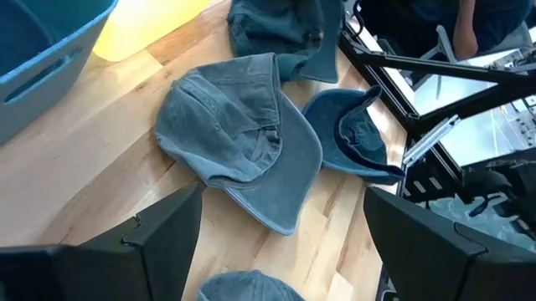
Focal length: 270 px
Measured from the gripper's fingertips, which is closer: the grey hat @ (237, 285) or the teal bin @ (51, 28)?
The grey hat
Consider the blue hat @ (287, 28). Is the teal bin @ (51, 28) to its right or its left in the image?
Left
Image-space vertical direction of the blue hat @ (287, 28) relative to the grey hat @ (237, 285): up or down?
Up
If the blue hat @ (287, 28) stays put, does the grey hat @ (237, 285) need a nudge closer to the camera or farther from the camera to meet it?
Farther
